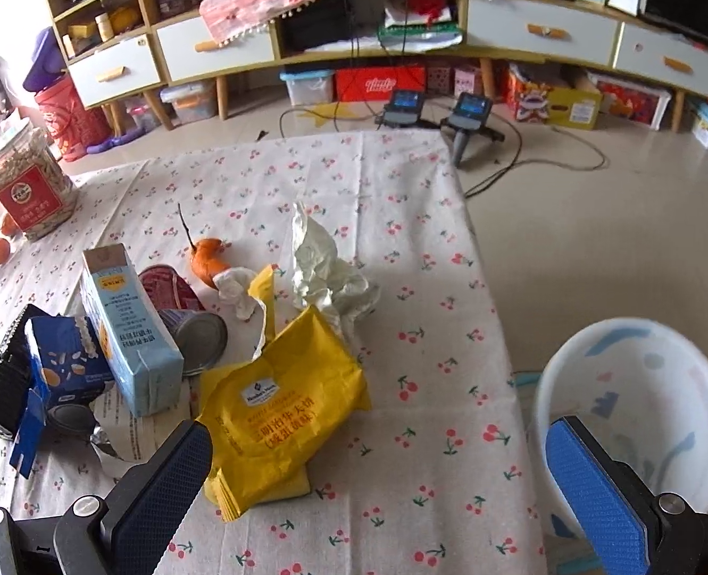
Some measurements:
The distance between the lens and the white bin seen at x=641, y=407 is 0.29 m.
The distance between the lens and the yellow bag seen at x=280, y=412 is 0.20 m.
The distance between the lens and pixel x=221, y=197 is 0.40 m.
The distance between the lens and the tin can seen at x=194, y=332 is 0.25 m.
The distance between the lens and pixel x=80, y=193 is 0.47 m.
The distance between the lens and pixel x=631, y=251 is 0.67 m.
